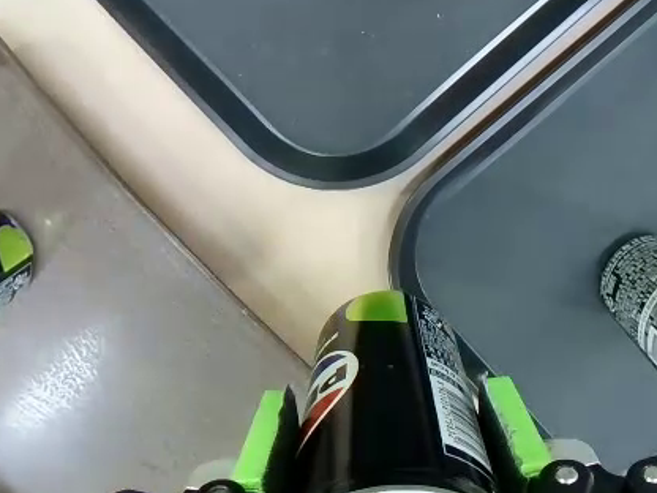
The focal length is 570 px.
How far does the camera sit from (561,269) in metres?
0.283

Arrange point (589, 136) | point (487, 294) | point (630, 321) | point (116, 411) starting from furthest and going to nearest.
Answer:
1. point (116, 411)
2. point (487, 294)
3. point (589, 136)
4. point (630, 321)

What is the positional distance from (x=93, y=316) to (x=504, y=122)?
239 millimetres

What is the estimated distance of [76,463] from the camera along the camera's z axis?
339 mm

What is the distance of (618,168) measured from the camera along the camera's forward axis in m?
0.264

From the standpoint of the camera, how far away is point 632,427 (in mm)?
316

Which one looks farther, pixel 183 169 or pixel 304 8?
pixel 183 169

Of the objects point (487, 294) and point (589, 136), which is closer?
point (589, 136)

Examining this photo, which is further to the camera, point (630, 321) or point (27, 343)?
point (27, 343)

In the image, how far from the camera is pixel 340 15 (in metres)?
0.247

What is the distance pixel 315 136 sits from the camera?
0.873 feet

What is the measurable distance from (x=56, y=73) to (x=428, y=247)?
0.689 feet

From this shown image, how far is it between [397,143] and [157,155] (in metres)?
0.117

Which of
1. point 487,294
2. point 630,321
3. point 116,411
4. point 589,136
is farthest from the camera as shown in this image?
point 116,411

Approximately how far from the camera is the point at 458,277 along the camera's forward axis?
28.6 cm

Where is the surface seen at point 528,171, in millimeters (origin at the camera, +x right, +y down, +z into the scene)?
(97, -37, 267)

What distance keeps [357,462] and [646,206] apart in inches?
9.34

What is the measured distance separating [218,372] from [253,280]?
59 mm

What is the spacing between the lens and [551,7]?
240mm

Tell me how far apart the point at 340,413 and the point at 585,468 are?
0.184 feet

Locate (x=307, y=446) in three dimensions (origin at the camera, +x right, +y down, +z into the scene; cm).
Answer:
(-0.5, 4.6, 12.8)

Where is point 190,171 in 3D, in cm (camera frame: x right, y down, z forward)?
(-6.8, -3.7, 27.5)

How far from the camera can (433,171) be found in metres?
0.271
